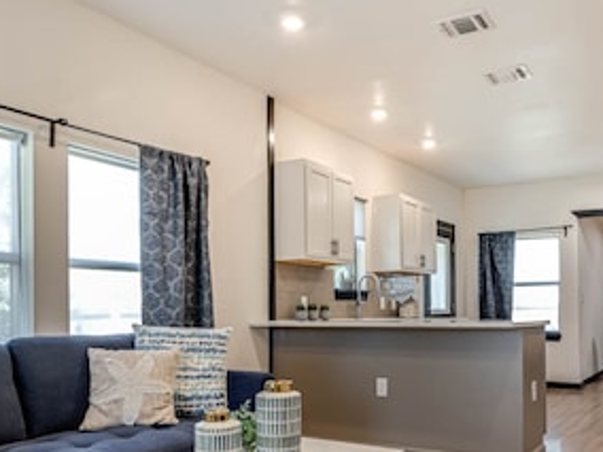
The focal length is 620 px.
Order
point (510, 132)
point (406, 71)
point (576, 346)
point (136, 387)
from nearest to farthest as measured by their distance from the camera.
point (136, 387) → point (406, 71) → point (510, 132) → point (576, 346)

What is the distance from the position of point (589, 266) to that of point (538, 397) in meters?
4.48

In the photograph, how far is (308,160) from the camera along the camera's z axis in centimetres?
524

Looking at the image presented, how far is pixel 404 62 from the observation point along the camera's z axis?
4.29m

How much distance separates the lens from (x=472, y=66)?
433 cm

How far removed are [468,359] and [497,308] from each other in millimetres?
4135

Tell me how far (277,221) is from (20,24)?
2.17m

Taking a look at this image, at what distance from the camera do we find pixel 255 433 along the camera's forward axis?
2037 millimetres

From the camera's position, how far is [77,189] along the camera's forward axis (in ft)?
12.2

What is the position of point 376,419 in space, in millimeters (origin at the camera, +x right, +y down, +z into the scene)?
(541, 1372, 4200)

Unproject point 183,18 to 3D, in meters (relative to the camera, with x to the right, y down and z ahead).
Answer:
(-0.66, -1.18, 3.79)

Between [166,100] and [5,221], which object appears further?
[166,100]

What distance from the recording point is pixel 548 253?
7.74 meters

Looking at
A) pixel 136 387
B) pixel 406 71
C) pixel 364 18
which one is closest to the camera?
pixel 136 387

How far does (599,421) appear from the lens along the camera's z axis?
17.1ft

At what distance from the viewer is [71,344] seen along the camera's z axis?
314cm

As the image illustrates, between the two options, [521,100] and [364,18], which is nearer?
[364,18]

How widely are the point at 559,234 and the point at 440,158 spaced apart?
207 cm

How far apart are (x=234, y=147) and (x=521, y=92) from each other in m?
2.21

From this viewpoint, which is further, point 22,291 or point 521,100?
point 521,100

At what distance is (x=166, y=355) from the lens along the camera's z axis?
127 inches

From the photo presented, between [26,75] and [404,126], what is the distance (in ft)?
10.9

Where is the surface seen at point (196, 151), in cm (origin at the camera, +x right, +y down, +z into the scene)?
(-69, -48, 432)
